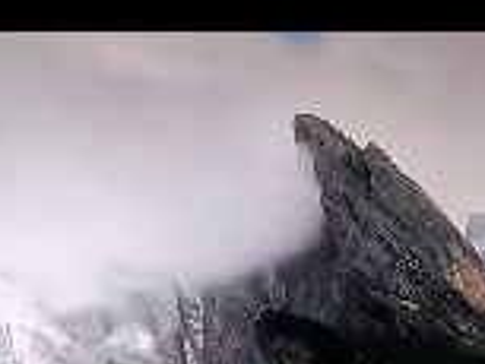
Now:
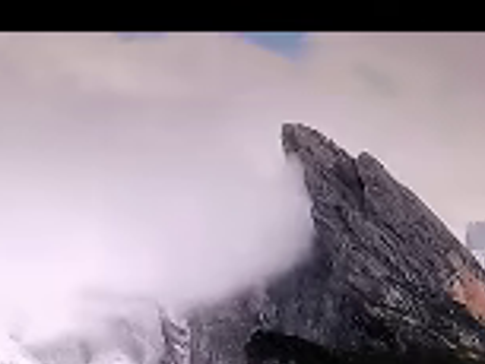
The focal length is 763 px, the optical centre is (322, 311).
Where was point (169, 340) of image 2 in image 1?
[184, 315]
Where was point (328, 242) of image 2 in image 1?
[335, 228]
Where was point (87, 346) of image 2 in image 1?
[107, 318]
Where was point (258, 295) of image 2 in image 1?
[268, 276]
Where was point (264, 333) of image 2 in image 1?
[273, 312]
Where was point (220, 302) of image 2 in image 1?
[232, 281]
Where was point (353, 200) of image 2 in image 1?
[360, 189]
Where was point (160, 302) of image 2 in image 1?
[175, 279]
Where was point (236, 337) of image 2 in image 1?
[247, 314]
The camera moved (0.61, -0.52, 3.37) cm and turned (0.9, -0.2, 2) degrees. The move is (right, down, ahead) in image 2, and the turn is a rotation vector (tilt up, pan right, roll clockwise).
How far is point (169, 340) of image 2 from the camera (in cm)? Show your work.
In image 1: (184, 315)
Lens distortion: small
With the camera's turn undone = (184, 315) rotated by (-0.9, 0.2, -2) degrees = (187, 332)
Shift in x = 187 - 169 = 18 px
Pixels from centre = 187 - 322 = -135 px
Depth = (focal length * move right - pixels from centre * move ahead) / shift = (763 * 0.61 - (-135) * 3.37) / 18 = (465.43 - (-454.95)) / 18 = 920.38 / 18 = 51.1 cm
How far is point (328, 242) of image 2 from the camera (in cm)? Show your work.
In image 1: (335, 228)
Lens distortion: small
With the camera's turn undone = (335, 228) rotated by (-0.9, 0.2, -2) degrees = (335, 240)
Shift in x = 335 - 328 = 7 px, too small to triangulate
Depth by eye ~ 56.6 cm
